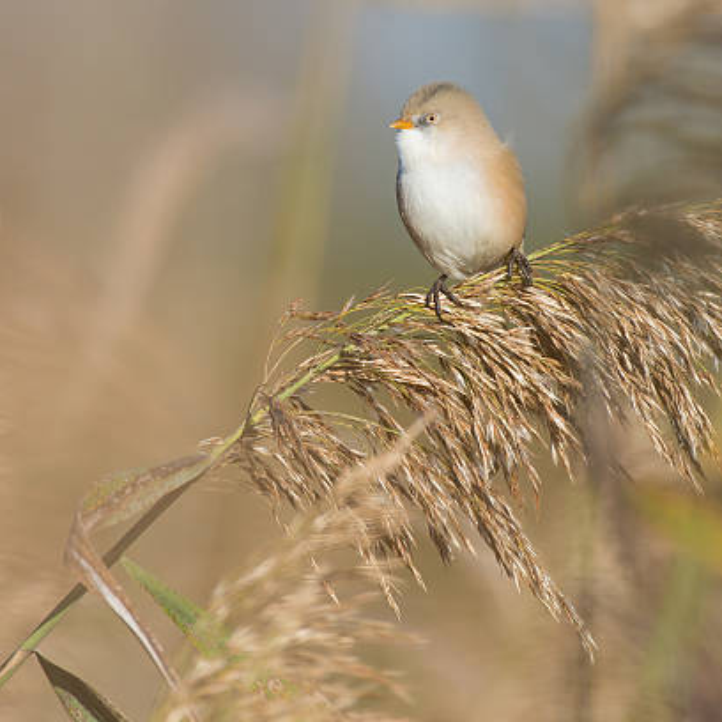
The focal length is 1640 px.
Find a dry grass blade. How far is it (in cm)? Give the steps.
Location: (117, 510)
Opposite edges: (133, 473), (165, 680)
Span in the image = sqrt((165 - 133)^2 + (680 - 473)^2) = 209 px
True span ≈ 7.6 cm
Depth = focal length * true span / span in the image = 1640 * 7.6 / 209 = 59.6 cm
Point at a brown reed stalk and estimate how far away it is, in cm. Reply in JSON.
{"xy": [528, 376], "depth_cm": 71.8}
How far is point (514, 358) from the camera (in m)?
0.723
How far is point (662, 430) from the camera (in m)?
0.711
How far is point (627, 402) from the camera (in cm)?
71.9
